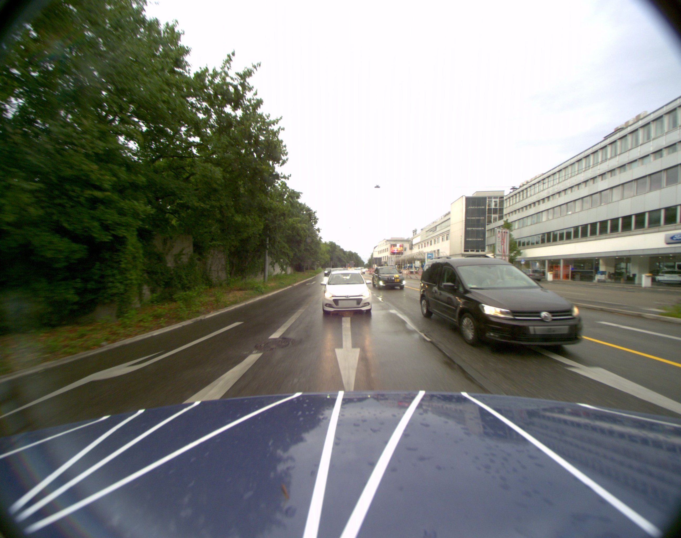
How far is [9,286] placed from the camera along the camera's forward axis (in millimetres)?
5410

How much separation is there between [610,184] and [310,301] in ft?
119

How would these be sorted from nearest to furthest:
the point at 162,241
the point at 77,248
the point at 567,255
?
the point at 77,248
the point at 162,241
the point at 567,255

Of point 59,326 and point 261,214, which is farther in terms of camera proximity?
point 261,214

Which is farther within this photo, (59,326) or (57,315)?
(59,326)

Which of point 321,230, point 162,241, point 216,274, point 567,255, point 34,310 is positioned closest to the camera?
point 34,310

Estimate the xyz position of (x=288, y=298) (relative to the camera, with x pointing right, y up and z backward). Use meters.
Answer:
(-3.18, -1.57, -14.20)

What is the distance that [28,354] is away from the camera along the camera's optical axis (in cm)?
492

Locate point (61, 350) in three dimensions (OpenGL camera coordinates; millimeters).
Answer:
(-6032, -1692, -5154)

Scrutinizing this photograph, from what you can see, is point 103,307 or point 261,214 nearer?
point 103,307

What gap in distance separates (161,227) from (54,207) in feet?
13.7

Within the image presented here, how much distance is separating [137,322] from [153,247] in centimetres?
478

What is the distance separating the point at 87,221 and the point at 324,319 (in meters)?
6.67

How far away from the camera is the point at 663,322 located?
637cm

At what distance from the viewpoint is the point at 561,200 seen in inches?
1325

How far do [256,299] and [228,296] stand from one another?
164 cm

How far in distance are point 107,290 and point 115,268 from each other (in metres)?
0.65

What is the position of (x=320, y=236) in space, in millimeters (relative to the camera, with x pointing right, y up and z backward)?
(-3963, 6545, -44122)

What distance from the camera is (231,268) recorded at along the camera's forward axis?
20.4 metres

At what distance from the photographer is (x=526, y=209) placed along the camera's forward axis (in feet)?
158

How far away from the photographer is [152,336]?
21.9 feet

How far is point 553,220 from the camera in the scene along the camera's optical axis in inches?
1385

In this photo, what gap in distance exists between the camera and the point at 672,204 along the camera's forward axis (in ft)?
68.1
